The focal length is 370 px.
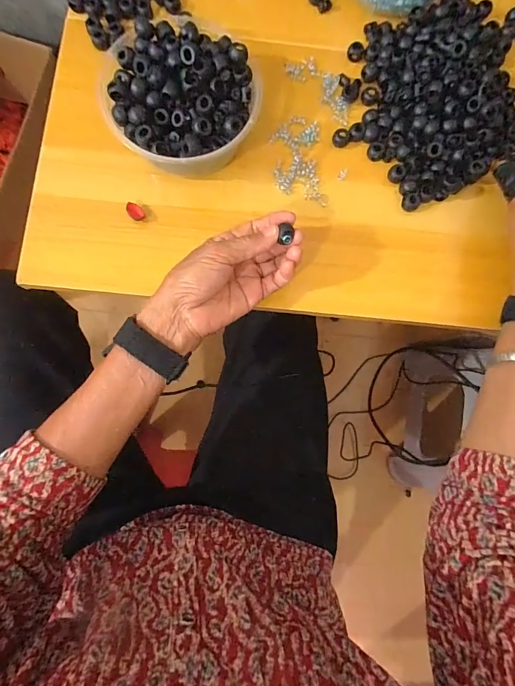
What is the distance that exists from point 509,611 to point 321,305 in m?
0.264

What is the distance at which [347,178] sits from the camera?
0.385 m

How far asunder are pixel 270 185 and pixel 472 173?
20.6 cm

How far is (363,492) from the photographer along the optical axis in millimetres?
836

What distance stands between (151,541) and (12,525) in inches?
4.68

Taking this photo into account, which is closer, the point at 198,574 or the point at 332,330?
the point at 198,574

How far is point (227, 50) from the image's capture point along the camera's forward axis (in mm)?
328

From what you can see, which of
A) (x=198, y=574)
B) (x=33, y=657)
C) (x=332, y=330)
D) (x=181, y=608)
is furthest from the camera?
(x=332, y=330)

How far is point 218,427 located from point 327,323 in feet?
1.552

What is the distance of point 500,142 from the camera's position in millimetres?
382

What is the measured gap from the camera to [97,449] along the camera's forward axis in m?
0.293

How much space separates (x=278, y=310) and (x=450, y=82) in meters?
0.288

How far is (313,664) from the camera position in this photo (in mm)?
235

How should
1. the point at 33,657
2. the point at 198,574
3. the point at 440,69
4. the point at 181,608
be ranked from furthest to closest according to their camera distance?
the point at 440,69
the point at 198,574
the point at 181,608
the point at 33,657

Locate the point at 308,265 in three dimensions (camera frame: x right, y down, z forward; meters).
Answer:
(0.051, -0.078, 0.369)

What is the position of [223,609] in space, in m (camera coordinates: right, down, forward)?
(-0.026, 0.202, 0.278)

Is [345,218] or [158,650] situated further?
[345,218]

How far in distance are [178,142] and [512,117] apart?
1.148 ft

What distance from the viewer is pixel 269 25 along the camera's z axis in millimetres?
421

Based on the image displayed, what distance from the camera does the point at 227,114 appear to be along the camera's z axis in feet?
1.086

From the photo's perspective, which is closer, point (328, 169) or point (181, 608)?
point (181, 608)

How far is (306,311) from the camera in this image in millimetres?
365

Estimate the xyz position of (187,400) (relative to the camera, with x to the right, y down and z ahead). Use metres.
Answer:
(-0.163, 0.134, 0.849)
